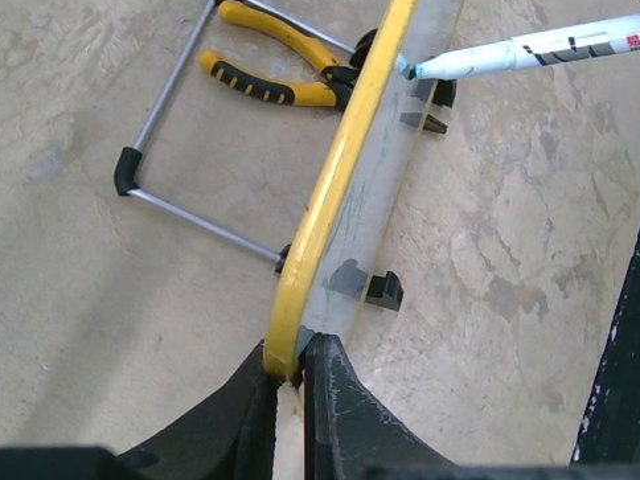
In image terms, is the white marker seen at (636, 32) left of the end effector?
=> no
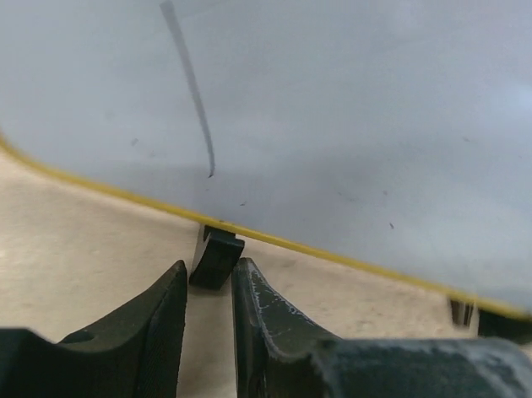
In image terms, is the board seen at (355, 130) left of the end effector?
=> no
